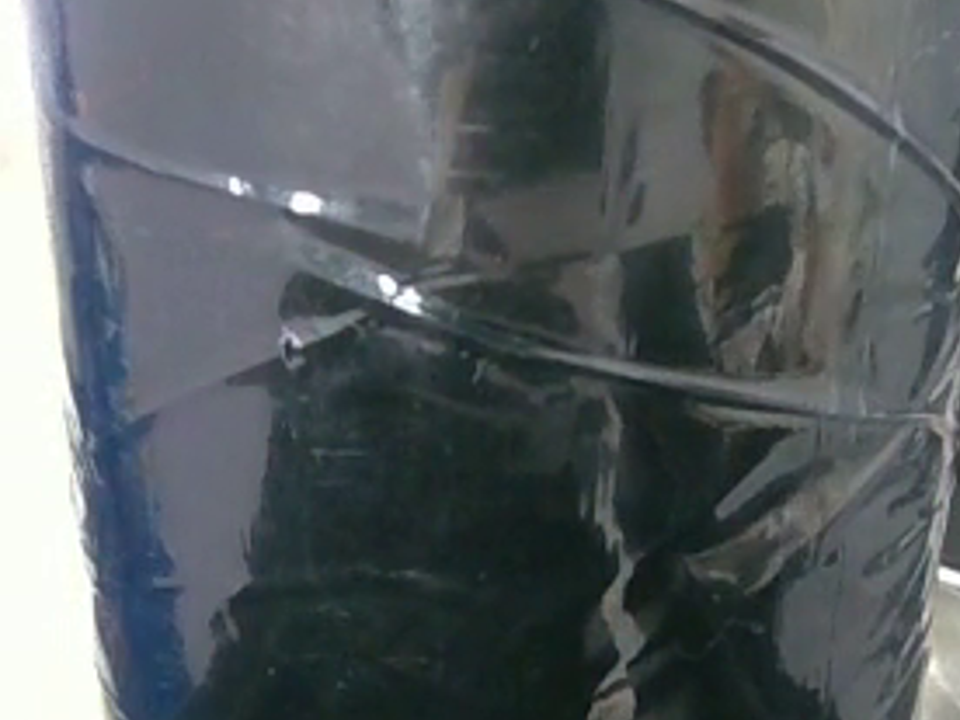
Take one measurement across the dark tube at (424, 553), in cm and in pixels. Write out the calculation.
True size ≈ 5.9 cm
Endpoints: (92, 553), (933, 553)
Apparent size = 933 - 92 = 841 px
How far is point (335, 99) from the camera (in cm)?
7.3
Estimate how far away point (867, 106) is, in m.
0.079
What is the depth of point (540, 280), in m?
0.076
